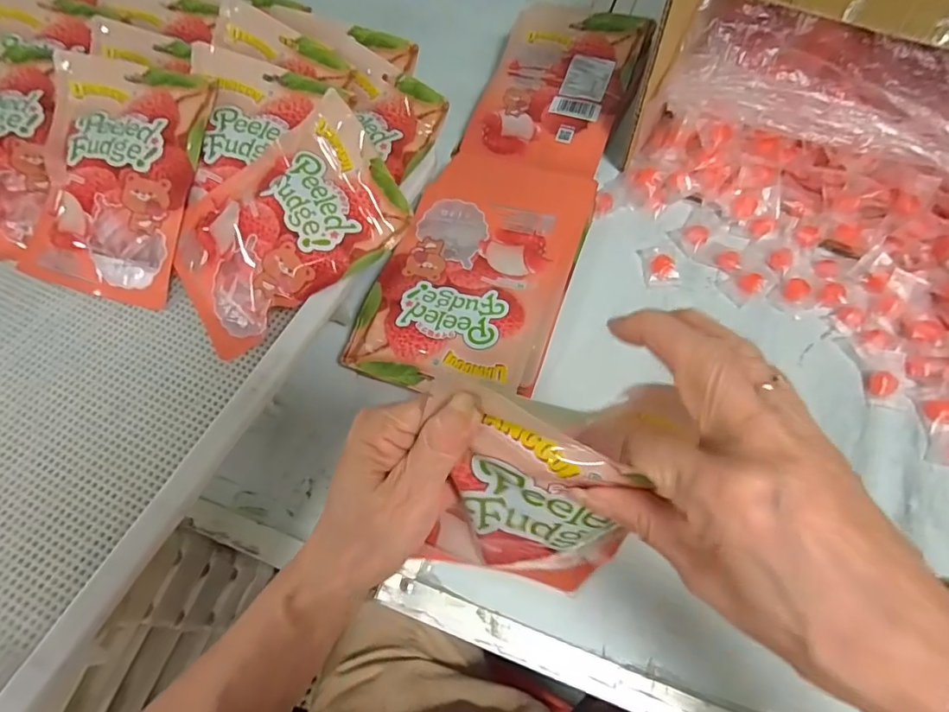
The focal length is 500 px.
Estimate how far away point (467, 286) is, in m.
0.470
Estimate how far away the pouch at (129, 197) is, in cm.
46.9
